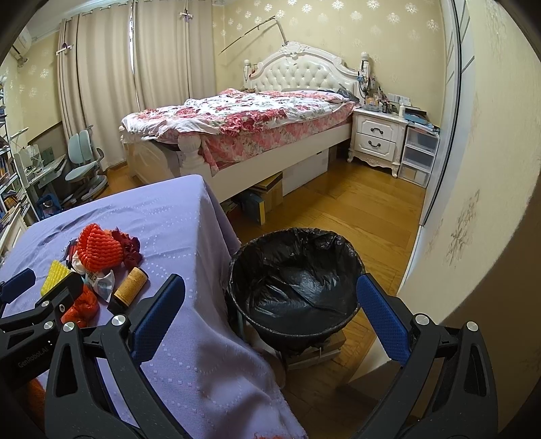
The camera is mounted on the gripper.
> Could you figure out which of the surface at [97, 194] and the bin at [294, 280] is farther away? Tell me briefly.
The surface at [97, 194] is deeper.
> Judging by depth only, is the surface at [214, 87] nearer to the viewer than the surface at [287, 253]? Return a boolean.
False
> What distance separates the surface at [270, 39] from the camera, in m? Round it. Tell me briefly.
2.1 metres from the camera.
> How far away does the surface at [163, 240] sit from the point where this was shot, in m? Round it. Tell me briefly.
Its depth is about 0.3 metres.
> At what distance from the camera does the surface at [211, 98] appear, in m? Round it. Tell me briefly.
2.1 metres from the camera.
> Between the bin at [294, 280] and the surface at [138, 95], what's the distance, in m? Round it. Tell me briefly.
About 3.1 metres apart.
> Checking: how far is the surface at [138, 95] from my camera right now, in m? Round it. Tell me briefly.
Depth: 2.1 metres.
